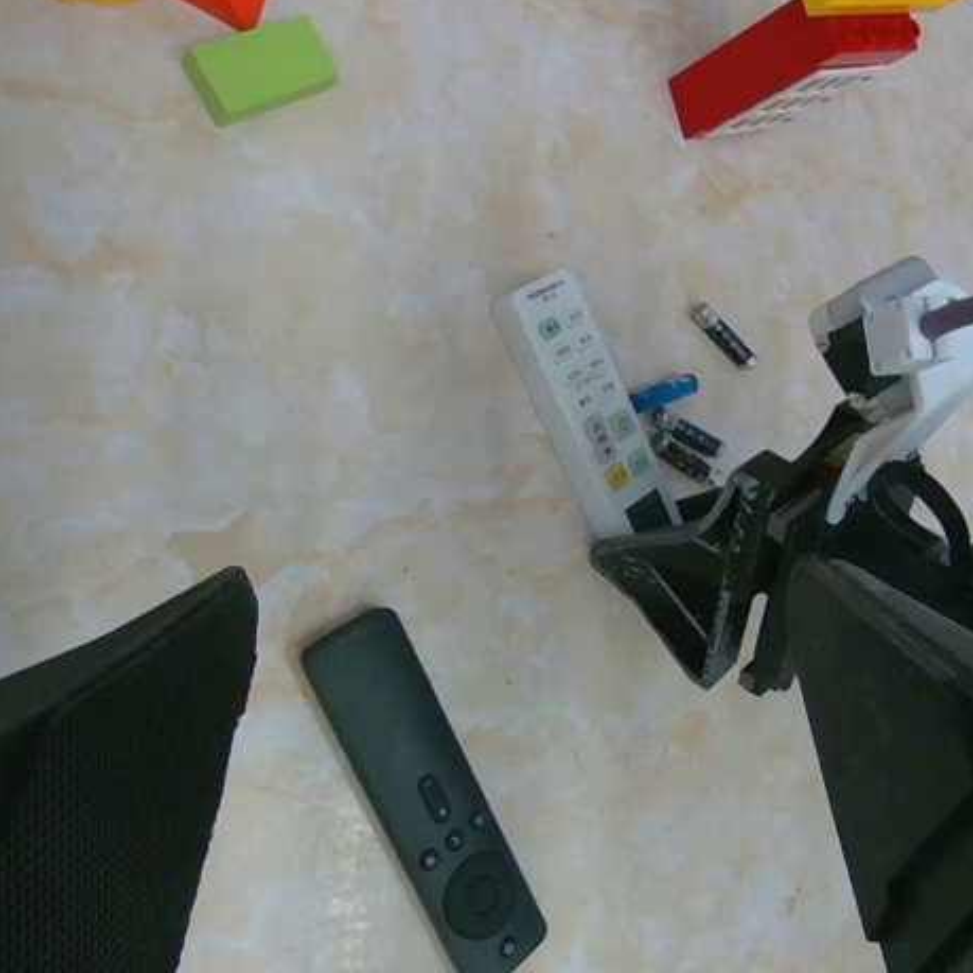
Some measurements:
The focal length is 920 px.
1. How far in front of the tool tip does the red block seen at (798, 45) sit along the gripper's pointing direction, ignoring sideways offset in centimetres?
32.3
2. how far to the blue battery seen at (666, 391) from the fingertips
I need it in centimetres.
29.4
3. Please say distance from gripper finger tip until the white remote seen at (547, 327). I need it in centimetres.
25.4
